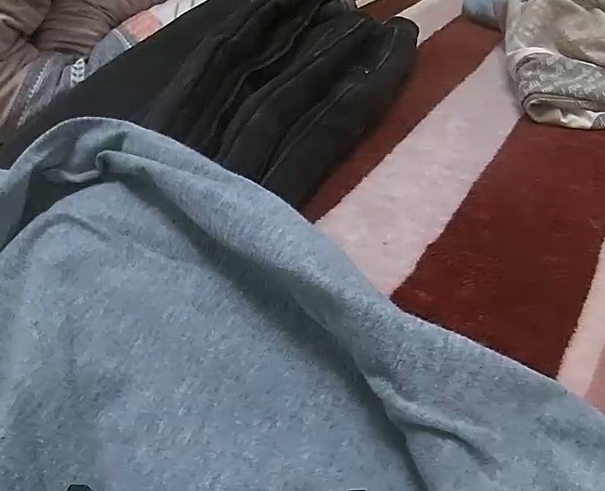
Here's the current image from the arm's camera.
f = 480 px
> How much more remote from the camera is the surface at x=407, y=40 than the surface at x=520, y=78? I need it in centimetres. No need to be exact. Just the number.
7
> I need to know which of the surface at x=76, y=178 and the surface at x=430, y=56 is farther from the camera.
surface at x=430, y=56
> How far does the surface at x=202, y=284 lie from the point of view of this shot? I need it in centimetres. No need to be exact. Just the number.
17
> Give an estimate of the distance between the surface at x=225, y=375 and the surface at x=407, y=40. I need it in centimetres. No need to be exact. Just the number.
34
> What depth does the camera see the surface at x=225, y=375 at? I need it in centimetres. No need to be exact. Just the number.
15
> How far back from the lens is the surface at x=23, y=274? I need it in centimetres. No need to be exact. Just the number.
16
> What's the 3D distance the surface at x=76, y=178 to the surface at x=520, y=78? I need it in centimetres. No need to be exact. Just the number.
29
